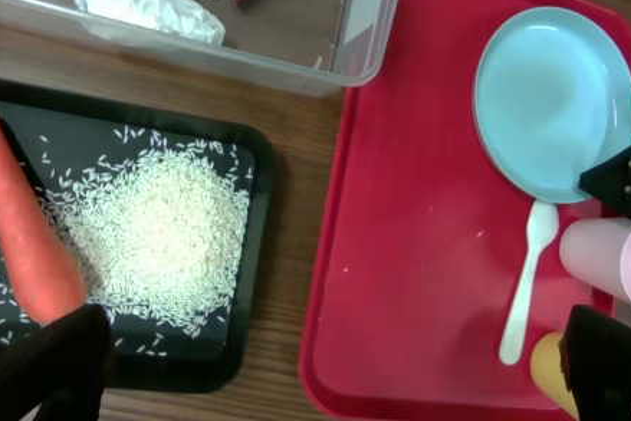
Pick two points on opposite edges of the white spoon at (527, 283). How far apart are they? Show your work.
Real size ~ 15.0 cm
Opposite edges: (508, 363), (548, 203)
Size in pixels = sqrt((548 - 508)**2 + (363 - 203)**2) = 165 px
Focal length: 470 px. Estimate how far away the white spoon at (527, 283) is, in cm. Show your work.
Depth = focal length * real size / size in pixels = 470 * 15.0 / 165 = 42.7 cm
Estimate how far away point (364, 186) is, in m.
0.39
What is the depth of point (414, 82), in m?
0.41
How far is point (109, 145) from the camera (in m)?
0.34
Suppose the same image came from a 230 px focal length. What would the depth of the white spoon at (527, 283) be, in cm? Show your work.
Depth = focal length * real size / size in pixels = 230 * 15.0 / 165 = 20.9 cm
